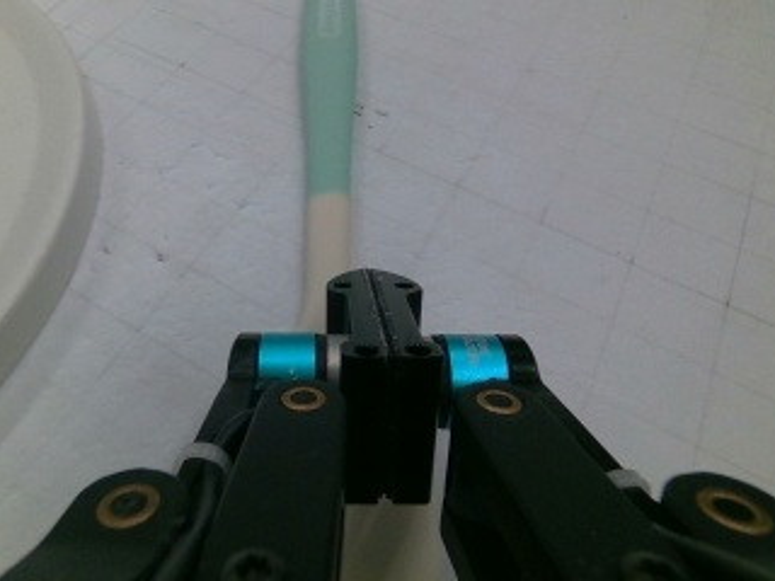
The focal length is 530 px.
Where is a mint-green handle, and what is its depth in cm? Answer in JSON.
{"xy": [337, 122], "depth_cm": 15.3}
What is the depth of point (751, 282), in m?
0.13
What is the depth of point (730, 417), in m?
0.11
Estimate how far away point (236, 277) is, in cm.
12.9
